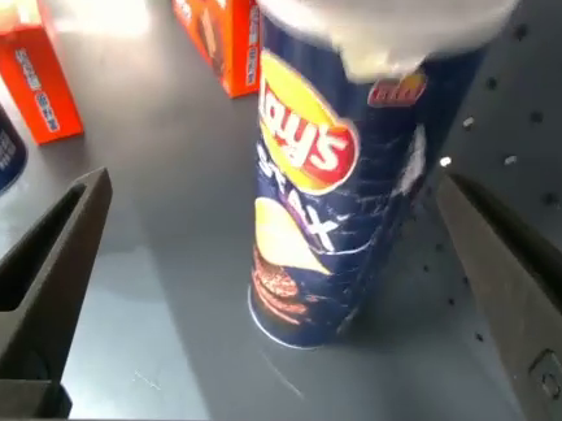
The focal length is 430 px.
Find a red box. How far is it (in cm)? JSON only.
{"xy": [17, 27], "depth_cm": 28.3}
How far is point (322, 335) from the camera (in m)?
0.246
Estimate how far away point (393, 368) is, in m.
0.254
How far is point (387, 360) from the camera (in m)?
0.257
